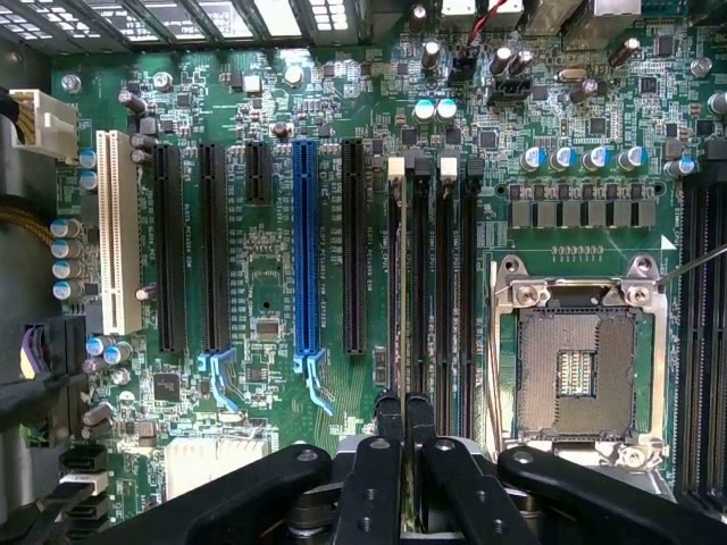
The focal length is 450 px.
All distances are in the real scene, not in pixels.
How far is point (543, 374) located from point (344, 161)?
12.5cm

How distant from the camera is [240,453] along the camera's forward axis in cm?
19.8

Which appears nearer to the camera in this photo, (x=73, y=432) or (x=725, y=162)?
(x=725, y=162)

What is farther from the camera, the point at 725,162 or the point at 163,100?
the point at 163,100

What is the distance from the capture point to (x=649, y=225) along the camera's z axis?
184 millimetres

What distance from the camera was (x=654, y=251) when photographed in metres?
0.190

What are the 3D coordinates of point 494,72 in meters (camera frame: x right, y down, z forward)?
(0.056, -0.087, 0.187)

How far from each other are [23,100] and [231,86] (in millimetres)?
80

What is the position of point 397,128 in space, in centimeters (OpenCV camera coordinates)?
(1.5, -6.4, 19.3)

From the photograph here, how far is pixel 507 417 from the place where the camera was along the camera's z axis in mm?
195

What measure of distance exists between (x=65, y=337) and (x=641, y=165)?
0.257m

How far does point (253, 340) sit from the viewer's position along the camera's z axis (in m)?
0.201

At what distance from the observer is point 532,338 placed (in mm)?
193

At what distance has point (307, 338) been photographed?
7.67 inches

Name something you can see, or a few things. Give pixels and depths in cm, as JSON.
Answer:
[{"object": "processor socket", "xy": [578, 368], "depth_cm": 19.3}, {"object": "motherboard", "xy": [260, 285], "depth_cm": 19.9}, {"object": "ram", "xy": [399, 285], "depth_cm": 19.4}, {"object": "white latch", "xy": [397, 167], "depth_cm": 17.5}]

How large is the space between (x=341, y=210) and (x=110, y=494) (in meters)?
0.171

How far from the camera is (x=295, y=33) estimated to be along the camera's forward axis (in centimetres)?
18.3
